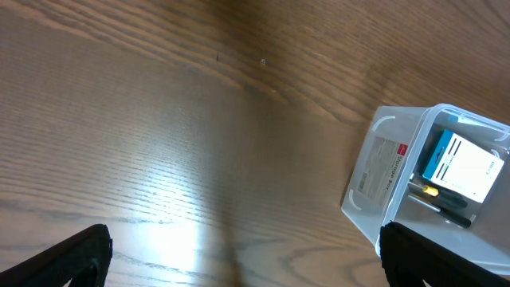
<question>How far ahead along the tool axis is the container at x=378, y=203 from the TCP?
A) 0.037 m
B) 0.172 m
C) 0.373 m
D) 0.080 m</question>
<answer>B</answer>
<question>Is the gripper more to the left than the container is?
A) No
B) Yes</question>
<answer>B</answer>
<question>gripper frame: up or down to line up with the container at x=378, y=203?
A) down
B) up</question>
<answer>A</answer>
